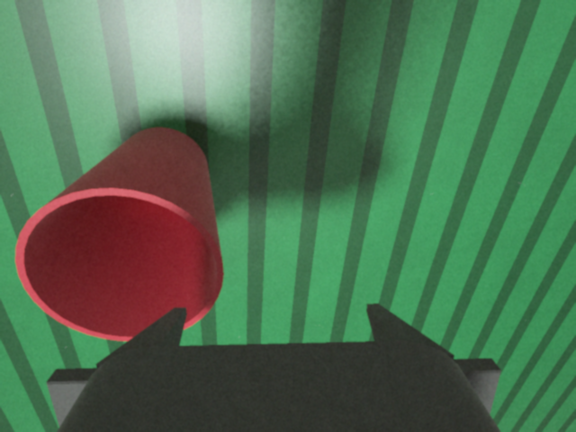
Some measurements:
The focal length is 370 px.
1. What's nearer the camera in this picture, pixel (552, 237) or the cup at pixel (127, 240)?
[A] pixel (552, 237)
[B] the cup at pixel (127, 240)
B
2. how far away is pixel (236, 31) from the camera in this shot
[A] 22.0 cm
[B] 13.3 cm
A
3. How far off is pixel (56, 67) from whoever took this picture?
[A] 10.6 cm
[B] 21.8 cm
B
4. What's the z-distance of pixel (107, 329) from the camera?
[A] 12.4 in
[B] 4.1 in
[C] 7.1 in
C
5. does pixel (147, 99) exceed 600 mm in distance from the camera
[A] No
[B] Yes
A
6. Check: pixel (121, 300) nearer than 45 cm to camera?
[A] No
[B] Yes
B
